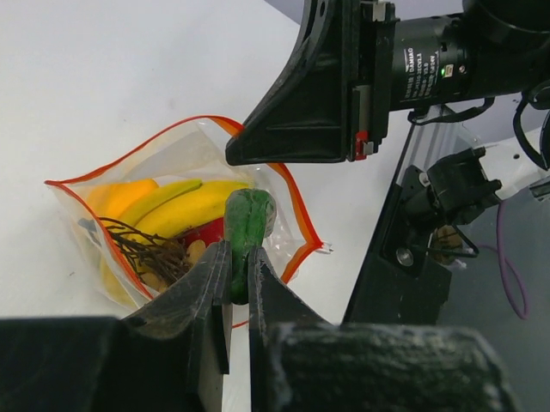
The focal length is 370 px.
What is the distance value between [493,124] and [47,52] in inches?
30.93

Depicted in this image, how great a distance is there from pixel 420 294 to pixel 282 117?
41.5 centimetres

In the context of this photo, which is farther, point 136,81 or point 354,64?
point 136,81

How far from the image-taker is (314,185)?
56.3cm

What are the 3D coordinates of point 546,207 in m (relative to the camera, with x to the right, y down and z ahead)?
(0.547, 0.003, 0.779)

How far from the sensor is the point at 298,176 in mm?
559

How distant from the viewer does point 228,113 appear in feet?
1.823

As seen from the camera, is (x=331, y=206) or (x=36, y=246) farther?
(x=331, y=206)

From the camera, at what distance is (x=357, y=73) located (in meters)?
0.222

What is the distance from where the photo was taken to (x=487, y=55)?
0.750 feet

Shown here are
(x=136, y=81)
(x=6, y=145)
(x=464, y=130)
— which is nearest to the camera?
(x=6, y=145)

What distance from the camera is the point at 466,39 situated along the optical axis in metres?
0.228

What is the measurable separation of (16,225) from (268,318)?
15.96 inches

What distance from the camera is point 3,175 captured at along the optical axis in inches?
15.44

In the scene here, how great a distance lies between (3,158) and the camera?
1.313 feet

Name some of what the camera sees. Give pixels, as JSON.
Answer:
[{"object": "green cucumber", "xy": [247, 227]}]

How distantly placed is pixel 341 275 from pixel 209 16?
47.8 cm

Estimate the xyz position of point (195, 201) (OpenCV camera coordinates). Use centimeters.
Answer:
(-6.9, -0.4, 32.0)
